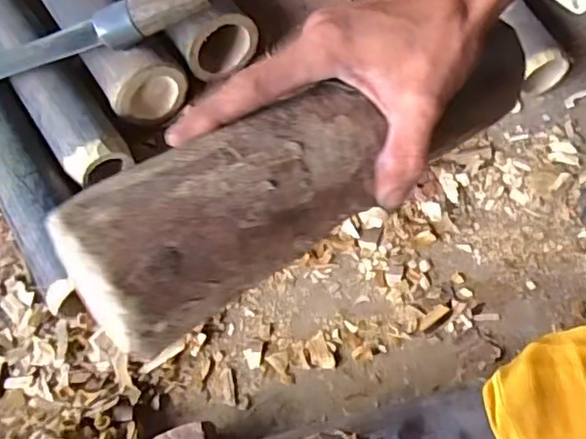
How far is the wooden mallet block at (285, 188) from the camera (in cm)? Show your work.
Edges: (83, 303), (505, 23)
Real size ≈ 24.2 cm
Apparent size = √((505 - 83)² + (303 - 23)²) = 506 px
Focal length ≈ 600 px
Depth = focal length · real size / apparent size = 600 · 24.2 / 506 = 28.7 cm
